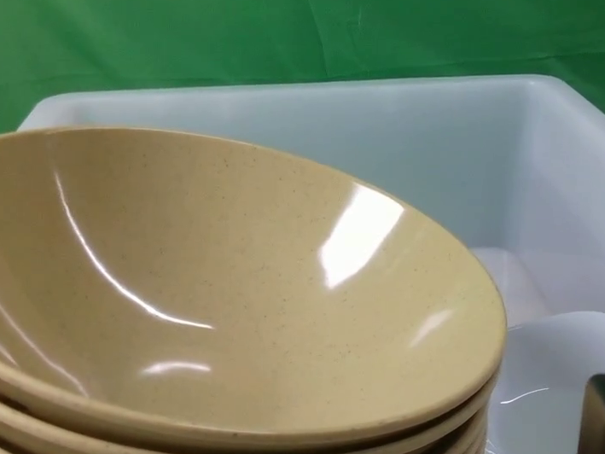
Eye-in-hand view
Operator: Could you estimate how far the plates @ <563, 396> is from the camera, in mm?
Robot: 413 mm
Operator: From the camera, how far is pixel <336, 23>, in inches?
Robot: 26.7 in
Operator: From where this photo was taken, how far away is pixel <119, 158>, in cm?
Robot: 36.5 cm
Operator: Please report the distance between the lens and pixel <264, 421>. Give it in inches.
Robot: 13.6 in
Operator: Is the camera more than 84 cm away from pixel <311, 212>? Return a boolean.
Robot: false
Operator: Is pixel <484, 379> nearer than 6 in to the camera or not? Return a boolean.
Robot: false
